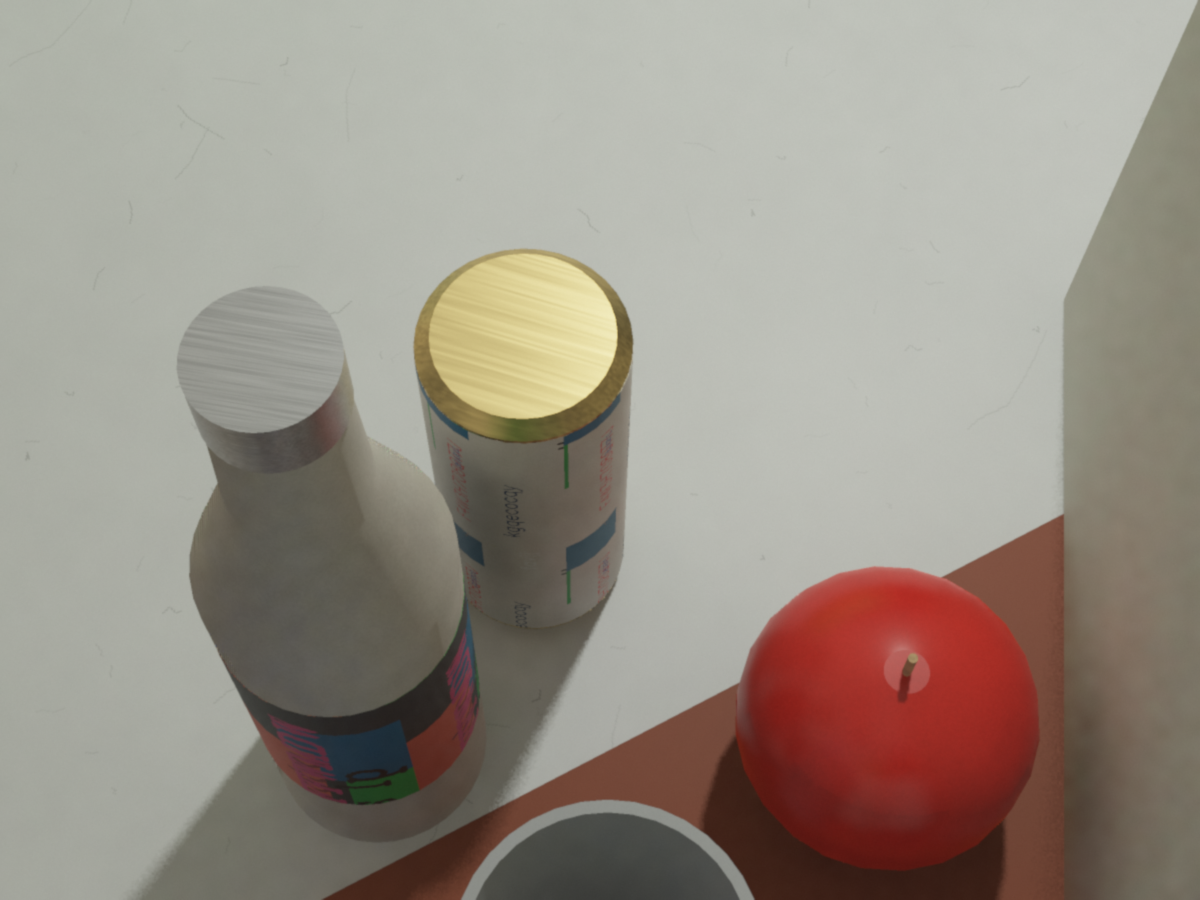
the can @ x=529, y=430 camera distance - 17.7 inches.
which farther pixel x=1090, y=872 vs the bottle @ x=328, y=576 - Pixel x=1090, y=872.
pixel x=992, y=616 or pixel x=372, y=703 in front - Pixel x=372, y=703.
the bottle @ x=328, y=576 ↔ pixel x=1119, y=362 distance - 9.7 inches.
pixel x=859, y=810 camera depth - 19.0 inches.
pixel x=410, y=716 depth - 17.8 inches.
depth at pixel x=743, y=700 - 20.0 inches.
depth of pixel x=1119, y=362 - 20.9 inches.
